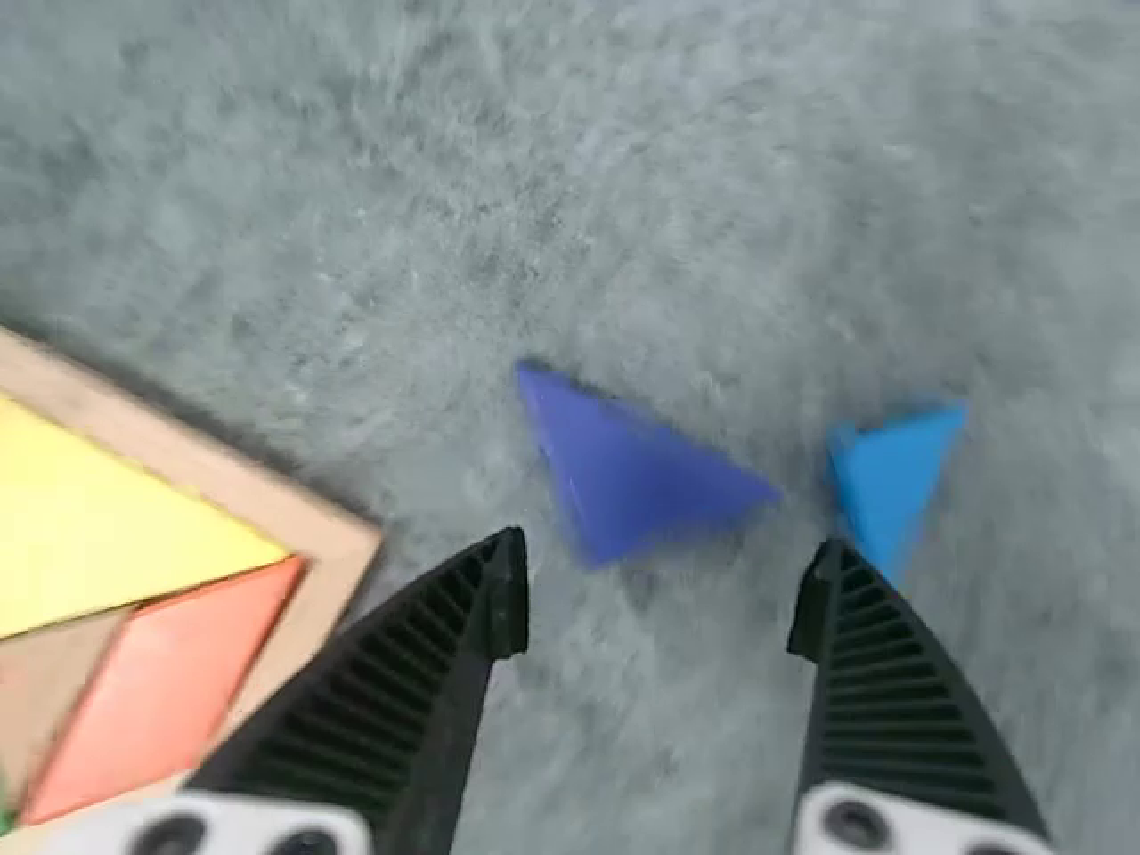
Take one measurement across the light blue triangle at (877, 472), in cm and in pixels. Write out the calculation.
Real span ≈ 2.5 cm
Opposite edges: (831, 453), (933, 495)
Apparent span = √((933 − 831)² + (495 − 453)²) = 110 px
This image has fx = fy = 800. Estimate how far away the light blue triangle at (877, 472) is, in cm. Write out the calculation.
Distance = focal length × real span / apparent span = 800 × 2.5 / 110 = 18.2 cm
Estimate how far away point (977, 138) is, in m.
0.199
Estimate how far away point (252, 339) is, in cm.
17.6
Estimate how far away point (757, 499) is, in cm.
18.2
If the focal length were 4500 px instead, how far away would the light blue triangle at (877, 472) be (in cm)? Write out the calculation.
Distance = focal length × real span / apparent span = 4500 × 2.5 / 110 = 102.3 cm
